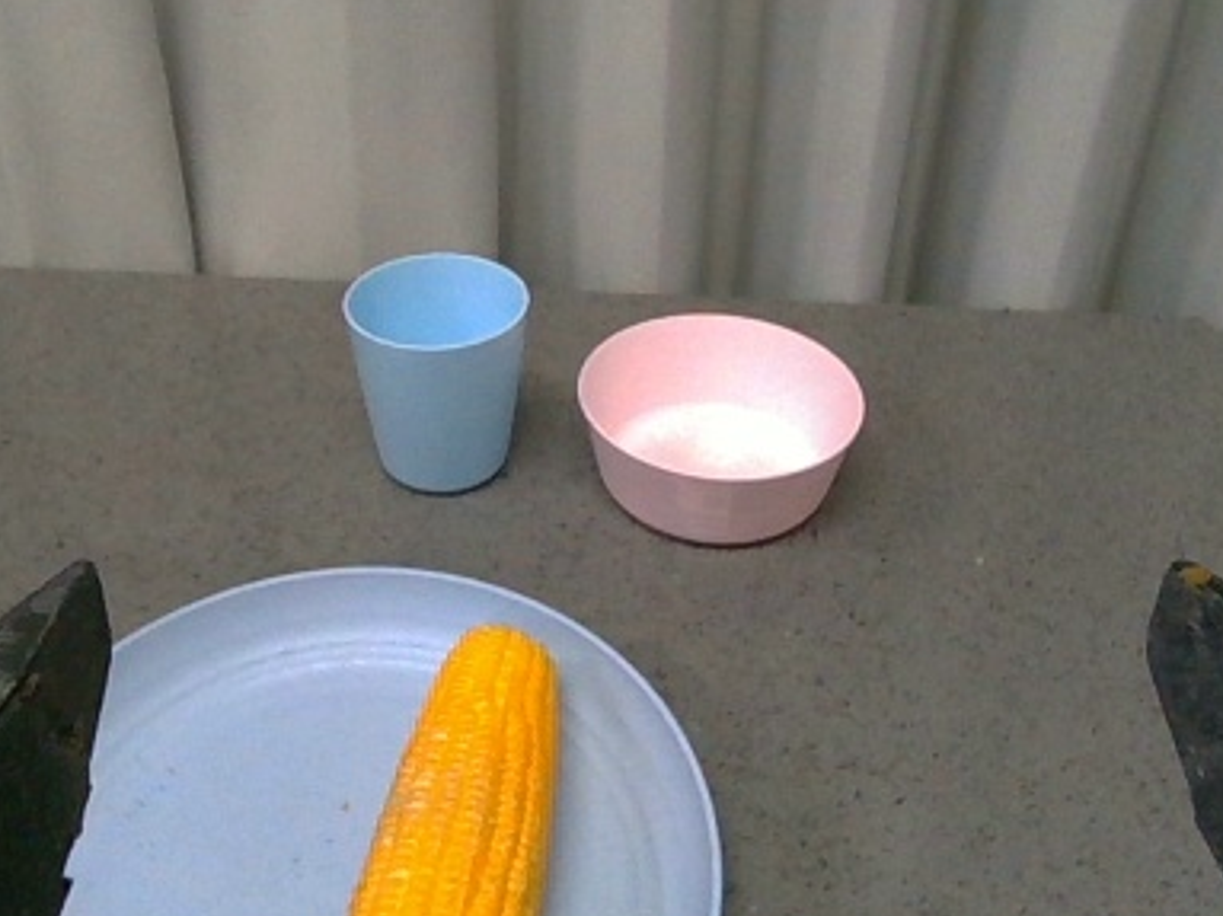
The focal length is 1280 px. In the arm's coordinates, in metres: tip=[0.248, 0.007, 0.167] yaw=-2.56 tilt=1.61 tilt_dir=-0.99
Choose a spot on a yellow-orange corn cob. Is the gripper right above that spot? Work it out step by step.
Yellow-orange corn cob: pixel (445, 914)
Where the gripper would land: below the picture
Offset right in the picture ≈ -0.028 m
Offset up in the picture ≈ 0.136 m
Picture right, in the arm's axes = (cos(yaw), sin(yaw)) = (cos(-2.56), sin(-2.56)) = (-0.836, -0.549)
Picture up, in the arm's axes = (-sin(yaw), cos(yaw)) = (0.549, -0.836)
Move = offset right × picture right + offset up × picture up = -0.028 × (-0.836, -0.549) + 0.136 × (0.549, -0.836) = (0.098, -0.098) m
Goal = tip + move = (0.248, 0.007) + (0.098, -0.098) = (0.346, -0.091) m
Distance to move = √(0.098² + (-0.098)²) = 0.139 m
Lined up (within 0.02 m)? 0.139 ≥ 0.02, so no
